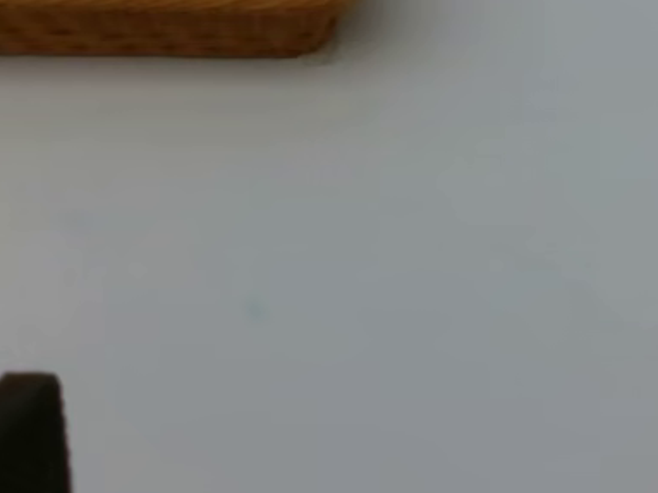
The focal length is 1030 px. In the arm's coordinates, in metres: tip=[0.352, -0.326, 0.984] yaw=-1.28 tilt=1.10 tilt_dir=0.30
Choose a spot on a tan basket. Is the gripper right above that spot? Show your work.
Tan basket: pixel (90, 16)
Where the gripper would land: below the picture
Gap right in the picture: about -0.153 m
Gap up in the picture: about 0.339 m
Picture right, in the arm's axes = (cos(yaw), sin(yaw)) = (cos(-1.28), sin(-1.28)) = (0.287, -0.958)
Picture up, in the arm's axes = (-sin(yaw), cos(yaw)) = (0.958, 0.287)
Move = gap right * picture right + gap up * picture up = -0.153 * (0.287, -0.958) + 0.339 * (0.958, 0.287) = (0.281, 0.244) m
Goal = tip + move = (0.352, -0.326) + (0.281, 0.244) = (0.633, -0.082) m
Distance to move = sqrt(0.281^2 + 0.244^2) = 0.372 m
Lined up (within 0.02 m)? 0.372 >= 0.02, so no
